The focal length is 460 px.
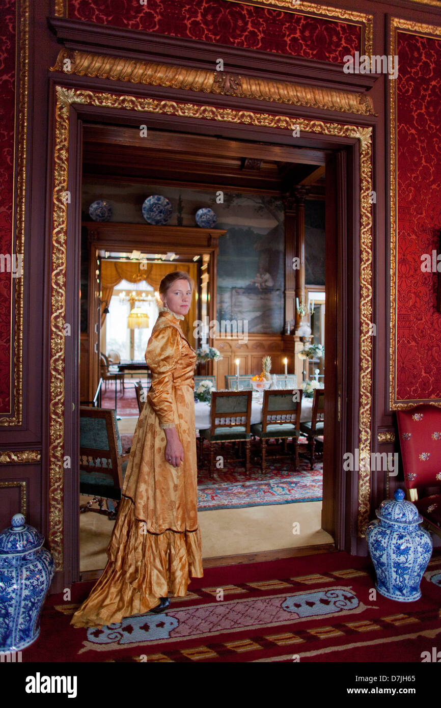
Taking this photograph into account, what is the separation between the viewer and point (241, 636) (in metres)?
2.13

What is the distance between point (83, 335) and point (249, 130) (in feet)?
20.5

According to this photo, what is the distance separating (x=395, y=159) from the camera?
10.1 ft

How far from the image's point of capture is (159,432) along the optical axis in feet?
7.56

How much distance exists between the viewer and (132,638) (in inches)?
83.2

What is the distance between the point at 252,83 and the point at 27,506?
2.80 metres

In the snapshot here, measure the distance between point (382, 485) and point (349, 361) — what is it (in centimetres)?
88

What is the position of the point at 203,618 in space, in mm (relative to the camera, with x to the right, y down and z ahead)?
(-86, 1335, 2301)

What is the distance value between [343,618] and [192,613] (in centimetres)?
77

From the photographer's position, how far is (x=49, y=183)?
2.48 m

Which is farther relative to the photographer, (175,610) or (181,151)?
(181,151)

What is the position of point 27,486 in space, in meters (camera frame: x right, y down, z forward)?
(-1.06, 0.73, 2.49)

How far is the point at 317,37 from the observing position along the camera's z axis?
2.93 metres

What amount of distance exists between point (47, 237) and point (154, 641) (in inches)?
82.6

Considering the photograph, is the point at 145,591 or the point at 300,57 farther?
the point at 300,57

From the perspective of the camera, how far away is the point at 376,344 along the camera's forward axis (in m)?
3.03

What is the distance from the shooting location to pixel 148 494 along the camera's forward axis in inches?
91.2

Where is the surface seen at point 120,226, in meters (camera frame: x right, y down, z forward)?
(-1.79, -2.29, 8.20)

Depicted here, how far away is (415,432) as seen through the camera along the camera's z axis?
2.90 m

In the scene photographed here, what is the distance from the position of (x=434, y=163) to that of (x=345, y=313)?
1236 mm
